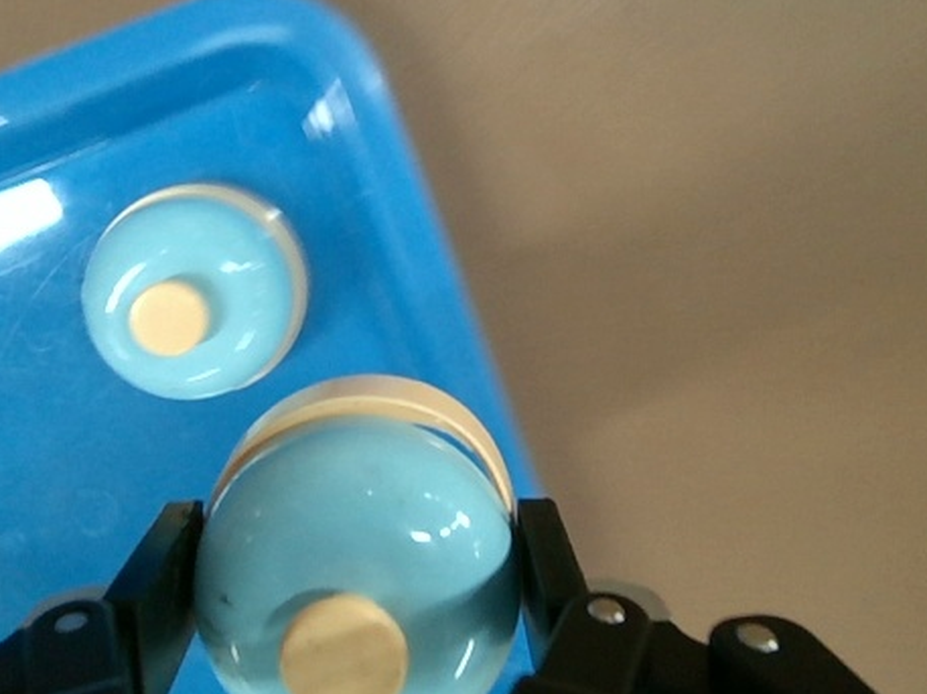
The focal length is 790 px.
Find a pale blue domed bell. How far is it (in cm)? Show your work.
Location: (360, 554)
Edges: (199, 552), (518, 552)
Size in the image = 518 - 199 = 319 px
Real size: about 5.3 cm
Distance = focal length * real size / size in the image = 790 * 5.3 / 319 = 13.1 cm
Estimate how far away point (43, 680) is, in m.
0.098
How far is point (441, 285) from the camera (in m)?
0.214
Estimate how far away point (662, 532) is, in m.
0.265
